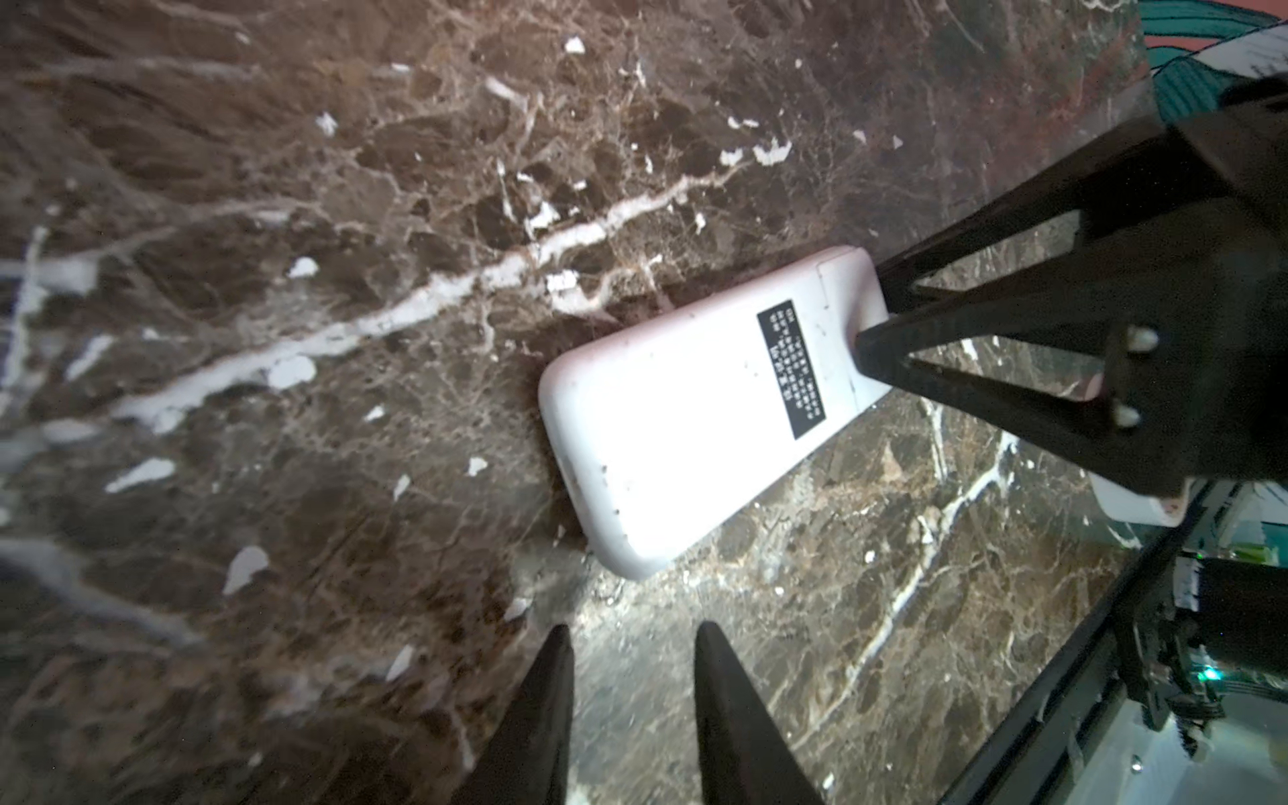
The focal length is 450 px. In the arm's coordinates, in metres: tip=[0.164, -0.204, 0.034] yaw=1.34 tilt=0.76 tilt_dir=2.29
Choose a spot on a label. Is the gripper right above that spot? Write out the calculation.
Label: pixel (789, 356)
Where the gripper would land: (576, 612)
Offset right in the image: about 0.059 m
Offset up in the image: about 0.064 m
Image right, in the arm's axes = (cos(yaw), sin(yaw)) = (cos(1.34), sin(1.34)) = (0.229, 0.973)
Image up, in the arm's axes = (-sin(yaw), cos(yaw)) = (-0.973, 0.229)
Move = offset right * image right + offset up * image up = 0.059 * (0.229, 0.973) + 0.064 * (-0.973, 0.229) = (-0.049, 0.072) m
Goal = tip + move = (0.164, -0.204) + (-0.049, 0.072) = (0.115, -0.132) m
Length of the move = sqrt((-0.049)^2 + 0.072^2) = 0.087 m
Lined up (within 0.02 m)? 0.087 >= 0.02, so no
